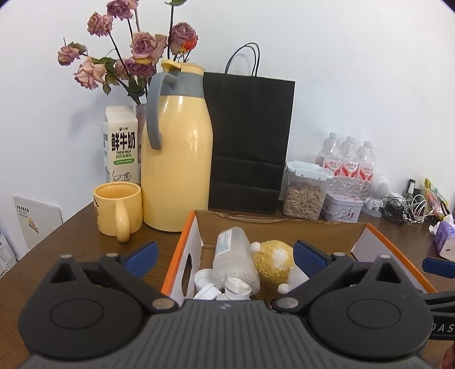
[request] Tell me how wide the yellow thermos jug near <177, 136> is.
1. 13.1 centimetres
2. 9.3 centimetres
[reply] 1.
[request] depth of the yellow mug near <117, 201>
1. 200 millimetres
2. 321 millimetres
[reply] 2.
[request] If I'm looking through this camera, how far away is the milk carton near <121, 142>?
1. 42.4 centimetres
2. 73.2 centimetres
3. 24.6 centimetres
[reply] 1.
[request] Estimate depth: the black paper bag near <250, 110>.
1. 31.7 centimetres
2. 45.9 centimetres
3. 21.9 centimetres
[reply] 2.
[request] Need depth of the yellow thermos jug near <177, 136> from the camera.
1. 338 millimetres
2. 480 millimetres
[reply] 1.
